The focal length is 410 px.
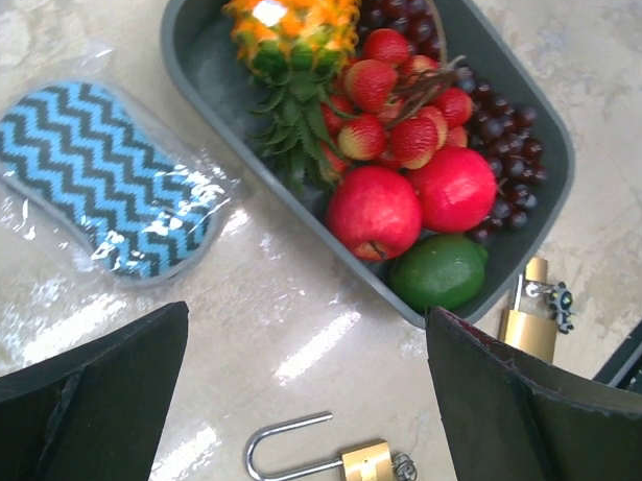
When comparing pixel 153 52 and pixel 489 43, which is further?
pixel 489 43

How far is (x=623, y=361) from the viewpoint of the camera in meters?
0.48

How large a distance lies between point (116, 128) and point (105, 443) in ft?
0.79

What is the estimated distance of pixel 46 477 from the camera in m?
0.07

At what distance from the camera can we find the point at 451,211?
1.104 feet

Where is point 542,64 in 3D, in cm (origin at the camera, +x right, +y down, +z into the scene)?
(25.9, -20.6, 47.0)

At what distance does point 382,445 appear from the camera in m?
0.36

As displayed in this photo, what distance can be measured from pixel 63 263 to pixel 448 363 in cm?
30.0

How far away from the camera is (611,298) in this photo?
1.565ft

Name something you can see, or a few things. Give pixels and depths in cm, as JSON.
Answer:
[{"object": "brass padlock", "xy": [357, 469], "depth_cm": 34.9}, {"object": "blue zigzag sponge", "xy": [100, 175], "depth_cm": 26.9}]

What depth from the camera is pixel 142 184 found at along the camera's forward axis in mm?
276

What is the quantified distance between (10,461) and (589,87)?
0.61 m

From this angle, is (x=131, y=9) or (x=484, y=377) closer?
(x=484, y=377)

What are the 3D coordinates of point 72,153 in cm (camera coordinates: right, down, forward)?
(-16.1, -5.6, 26.5)

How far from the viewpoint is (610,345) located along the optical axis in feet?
1.55

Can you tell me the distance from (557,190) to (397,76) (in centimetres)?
19.6

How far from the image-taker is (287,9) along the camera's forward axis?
0.28 meters

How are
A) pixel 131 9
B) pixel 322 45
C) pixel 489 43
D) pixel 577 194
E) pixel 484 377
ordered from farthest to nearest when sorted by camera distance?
1. pixel 577 194
2. pixel 489 43
3. pixel 131 9
4. pixel 322 45
5. pixel 484 377
